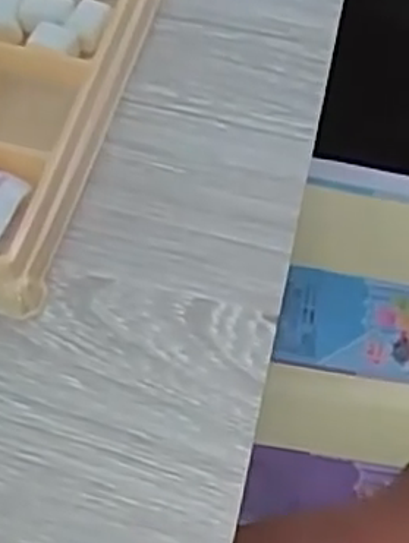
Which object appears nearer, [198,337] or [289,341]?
[198,337]

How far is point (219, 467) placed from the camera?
0.726ft

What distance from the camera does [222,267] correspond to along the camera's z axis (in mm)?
248

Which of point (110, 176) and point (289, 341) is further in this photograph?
point (289, 341)

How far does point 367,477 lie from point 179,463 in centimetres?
14.4

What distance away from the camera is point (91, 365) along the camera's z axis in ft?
0.762

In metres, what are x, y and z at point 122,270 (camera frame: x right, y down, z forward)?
(-0.022, 0.000, 0.246)

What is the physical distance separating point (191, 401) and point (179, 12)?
12.8 cm

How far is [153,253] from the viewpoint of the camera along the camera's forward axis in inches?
9.80

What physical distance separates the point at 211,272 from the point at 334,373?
0.458ft

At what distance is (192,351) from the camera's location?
0.235 m

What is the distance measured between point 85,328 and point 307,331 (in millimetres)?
159

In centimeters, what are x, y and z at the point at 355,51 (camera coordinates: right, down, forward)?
(10.1, -14.8, 65.6)

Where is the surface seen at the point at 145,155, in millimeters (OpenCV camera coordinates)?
(-17, -32, 264)

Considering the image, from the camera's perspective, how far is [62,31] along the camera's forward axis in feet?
0.899

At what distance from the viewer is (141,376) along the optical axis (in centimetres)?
23.2

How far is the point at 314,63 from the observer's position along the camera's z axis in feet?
0.931

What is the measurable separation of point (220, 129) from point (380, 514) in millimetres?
120

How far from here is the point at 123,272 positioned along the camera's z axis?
0.246 m

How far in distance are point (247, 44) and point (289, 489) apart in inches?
6.36
